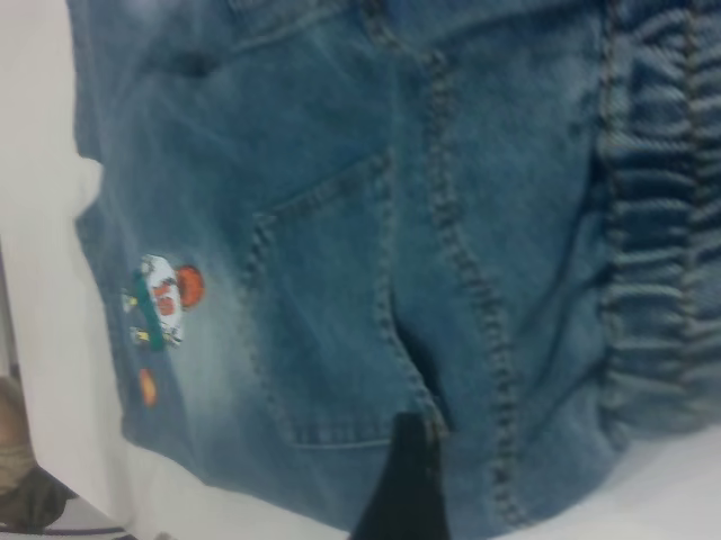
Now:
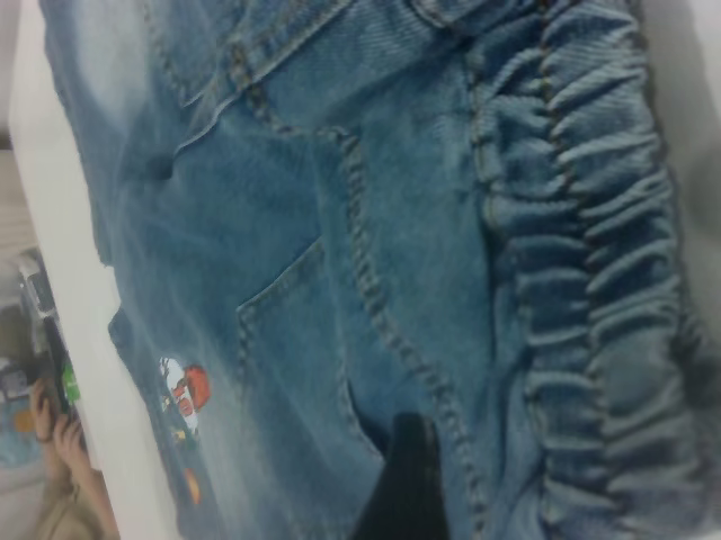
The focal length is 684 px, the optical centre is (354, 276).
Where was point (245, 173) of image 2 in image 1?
[303, 83]
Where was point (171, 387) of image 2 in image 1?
[153, 286]
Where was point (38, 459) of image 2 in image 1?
out of view
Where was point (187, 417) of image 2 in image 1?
[165, 317]
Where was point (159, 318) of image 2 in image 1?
[157, 215]
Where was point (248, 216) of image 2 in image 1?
[296, 125]
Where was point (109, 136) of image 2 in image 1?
[128, 24]
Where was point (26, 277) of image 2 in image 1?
out of view
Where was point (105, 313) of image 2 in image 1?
[63, 208]
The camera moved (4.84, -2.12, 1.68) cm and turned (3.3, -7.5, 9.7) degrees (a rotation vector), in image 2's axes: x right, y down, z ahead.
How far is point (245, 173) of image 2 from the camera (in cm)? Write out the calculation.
In image 1: (303, 83)
Lens distortion: small
Corrected for the turn = (303, 83) rotated by (-3.3, 7.5, -9.7) degrees = (364, 129)
Parallax in x = 364 − 245 = 119 px
Pixels from centre = 364 − 354 = 10 px
Depth = (focal length × move right − pixels from centre × move ahead) / parallax = (684 × 4.84 − 10 × 1.68) / 119 = (3310.56 − 16.8) / 119 = 3293.76 / 119 = 27.7 cm
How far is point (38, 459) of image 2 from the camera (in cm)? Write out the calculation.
In image 1: out of view, so can't triangulate
Depth ≈ 260.4 cm
